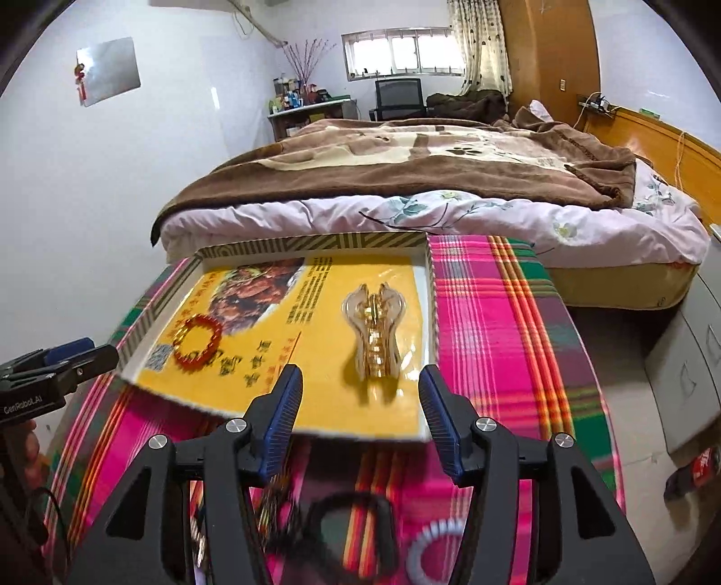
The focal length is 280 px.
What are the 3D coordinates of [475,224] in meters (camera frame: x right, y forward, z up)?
(0.237, 0.512, 0.158)

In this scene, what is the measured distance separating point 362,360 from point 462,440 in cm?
12.8

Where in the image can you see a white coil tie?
[433,547]

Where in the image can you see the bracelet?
(198, 344)

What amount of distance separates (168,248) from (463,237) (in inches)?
33.54

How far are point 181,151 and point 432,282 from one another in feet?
5.957

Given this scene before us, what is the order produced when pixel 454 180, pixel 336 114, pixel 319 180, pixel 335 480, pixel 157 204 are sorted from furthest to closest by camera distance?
pixel 336 114 > pixel 157 204 > pixel 319 180 > pixel 454 180 > pixel 335 480

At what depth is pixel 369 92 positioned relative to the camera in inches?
82.96

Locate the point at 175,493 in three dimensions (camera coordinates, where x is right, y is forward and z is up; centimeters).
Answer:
(-5.1, 5.0, -5.3)

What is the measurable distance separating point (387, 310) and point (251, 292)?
0.185 metres

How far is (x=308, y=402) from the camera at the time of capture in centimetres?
20.2

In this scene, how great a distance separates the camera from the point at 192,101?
48.09 inches

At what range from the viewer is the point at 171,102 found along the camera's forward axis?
1071 mm

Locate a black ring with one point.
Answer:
[347, 518]

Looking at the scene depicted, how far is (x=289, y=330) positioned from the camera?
25.9 cm

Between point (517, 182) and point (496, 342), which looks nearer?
point (496, 342)

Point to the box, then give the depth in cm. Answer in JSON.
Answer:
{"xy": [316, 241], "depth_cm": 33.2}

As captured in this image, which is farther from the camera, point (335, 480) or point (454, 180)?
point (454, 180)

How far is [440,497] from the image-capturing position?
139 millimetres

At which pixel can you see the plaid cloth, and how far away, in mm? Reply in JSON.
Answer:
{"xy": [496, 315], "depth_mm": 242}

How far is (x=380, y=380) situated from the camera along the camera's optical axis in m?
0.209

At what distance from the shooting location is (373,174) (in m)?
0.709
